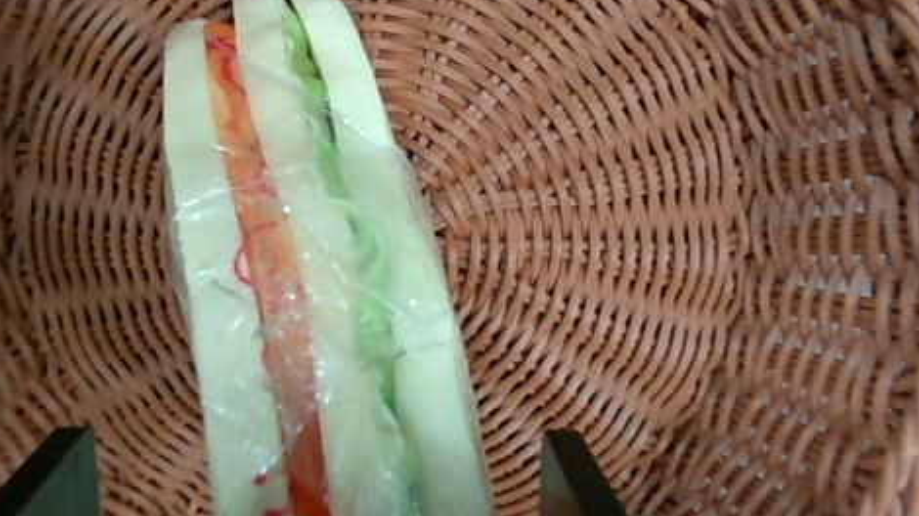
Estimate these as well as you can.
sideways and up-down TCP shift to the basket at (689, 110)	right 9.9cm / up 6.8cm
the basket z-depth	21.2cm
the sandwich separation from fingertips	4.1cm
